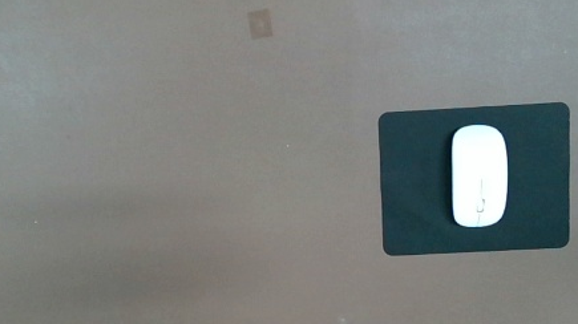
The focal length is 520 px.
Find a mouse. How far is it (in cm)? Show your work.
Pixel: (480, 153)
Endpoints: (479, 125), (479, 226)
Size in the image = 226 - 125 = 101 px
True size ≈ 11.1 cm
Depth = focal length × true size / size in the image = 520 × 11.1 / 101 = 57.1 cm
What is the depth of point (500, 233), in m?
0.576
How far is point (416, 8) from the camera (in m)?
0.552
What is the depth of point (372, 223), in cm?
58.1
